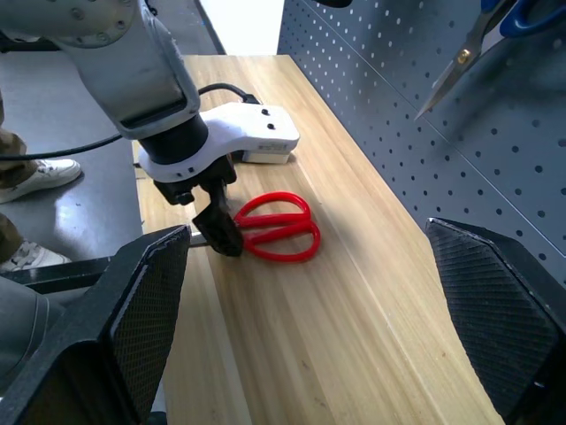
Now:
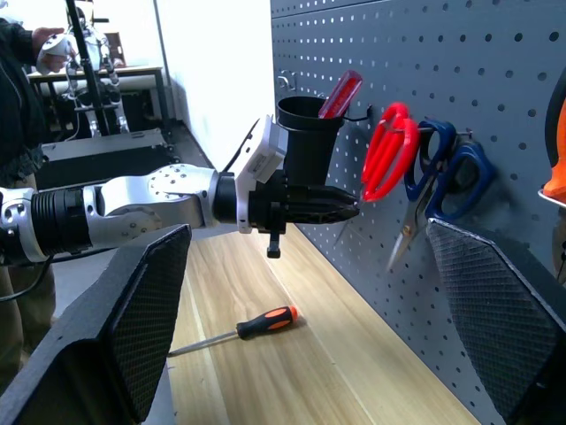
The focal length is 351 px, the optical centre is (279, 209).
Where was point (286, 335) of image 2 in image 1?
[271, 168]
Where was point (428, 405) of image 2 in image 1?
[409, 255]
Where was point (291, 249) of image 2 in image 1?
[288, 86]
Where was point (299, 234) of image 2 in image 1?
[299, 73]
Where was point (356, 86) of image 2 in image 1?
out of view
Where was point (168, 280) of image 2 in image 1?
on the gripper
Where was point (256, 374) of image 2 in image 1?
[236, 200]
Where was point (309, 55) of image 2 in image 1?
out of view
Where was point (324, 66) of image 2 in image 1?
out of view
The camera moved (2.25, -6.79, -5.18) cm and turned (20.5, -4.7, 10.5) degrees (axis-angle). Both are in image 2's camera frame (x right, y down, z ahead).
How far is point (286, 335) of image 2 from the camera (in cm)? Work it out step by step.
Match in image 1: (271, 168)
Lens distortion: small
With the camera's turn undone = (271, 168) rotated by (-20.5, 4.7, -10.5) degrees = (304, 294)
Parallax in y = 294 − 335 = -41 px
Pixels from centre = 294 − 209 = 85 px
Depth = (focal length × move down − pixels from centre × move ahead) ÷ parallax = (351 × (-6.79) − 85 × (-5.18)) ÷ (-41) = (-2383.29 − (-440.3)) ÷ (-41) = -1942.99 ÷ (-41) = 47.4 cm
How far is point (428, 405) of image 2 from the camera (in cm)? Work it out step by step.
Match in image 1: (409, 255)
Lens distortion: small
With the camera's turn undone = (409, 255) rotated by (-20.5, 4.7, -10.5) degrees = (479, 366)
Parallax in x = 479 − 428 = 51 px
Pixels from centre = 479 − 279 = 200 px
Depth = (focal length × move right − pixels from centre × move ahead) ÷ parallax = (351 × 2.25 − 200 × (-5.18)) ÷ 51 = (789.75 − (-1036)) ÷ 51 = 1825.75 ÷ 51 = 35.8 cm
